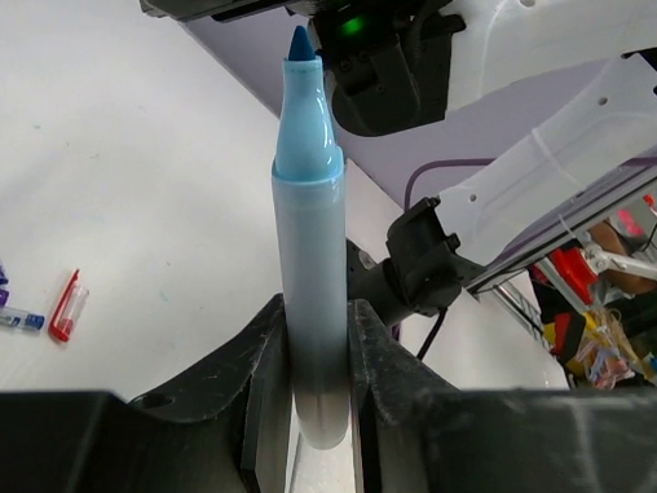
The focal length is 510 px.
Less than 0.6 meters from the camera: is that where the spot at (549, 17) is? Yes.
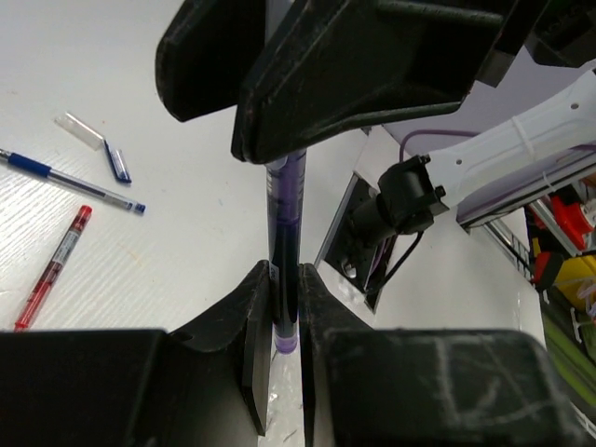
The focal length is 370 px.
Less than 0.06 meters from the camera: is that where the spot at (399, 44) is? No.
